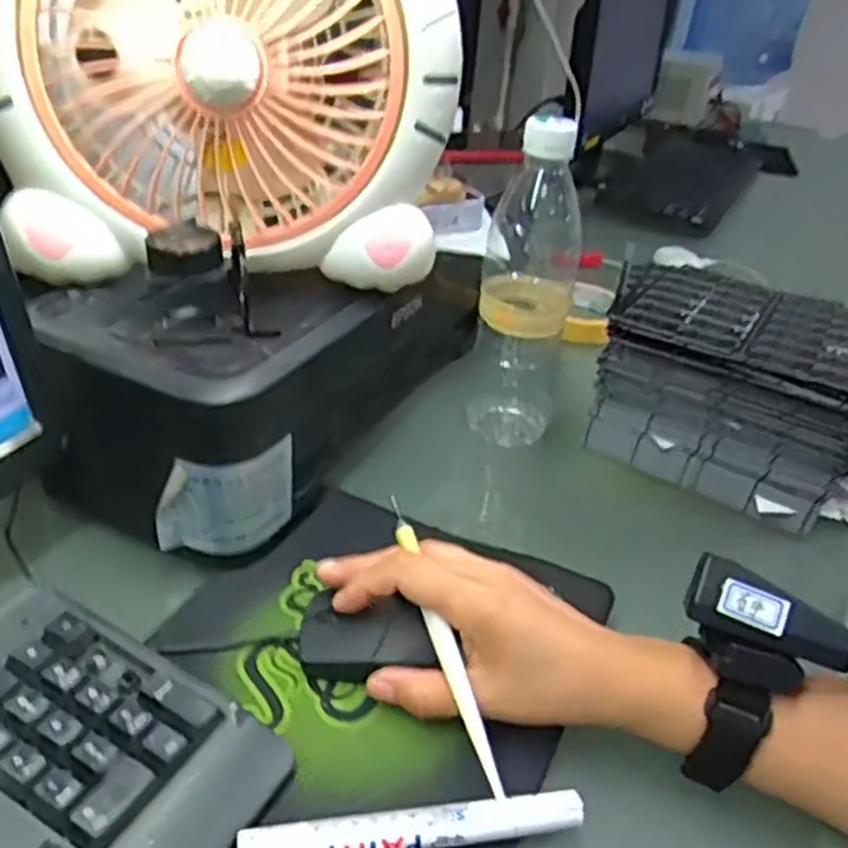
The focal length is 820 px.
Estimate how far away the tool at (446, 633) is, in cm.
38.8
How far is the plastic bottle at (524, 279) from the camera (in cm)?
57.2
